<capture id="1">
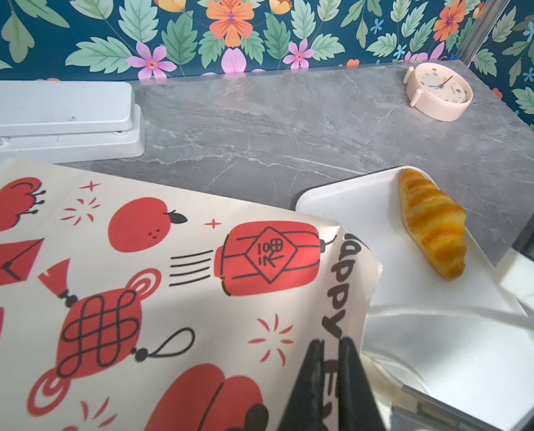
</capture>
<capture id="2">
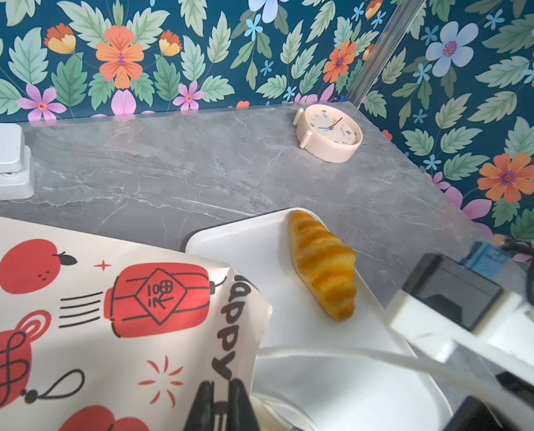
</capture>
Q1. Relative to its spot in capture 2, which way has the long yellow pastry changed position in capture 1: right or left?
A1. right

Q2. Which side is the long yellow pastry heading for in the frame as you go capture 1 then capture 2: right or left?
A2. left

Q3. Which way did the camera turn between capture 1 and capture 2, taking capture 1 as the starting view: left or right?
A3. right

